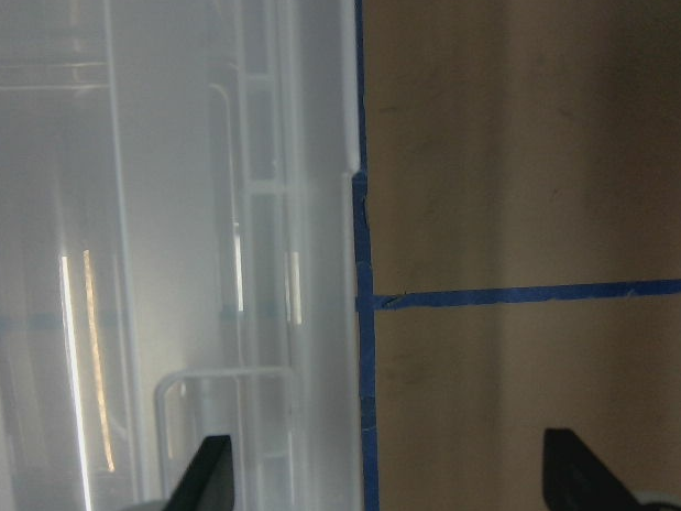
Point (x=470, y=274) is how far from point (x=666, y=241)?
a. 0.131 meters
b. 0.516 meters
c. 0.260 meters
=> a
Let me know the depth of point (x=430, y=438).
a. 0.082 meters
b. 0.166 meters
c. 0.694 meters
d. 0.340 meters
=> d
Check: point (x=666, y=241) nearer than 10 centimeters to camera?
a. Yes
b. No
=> b
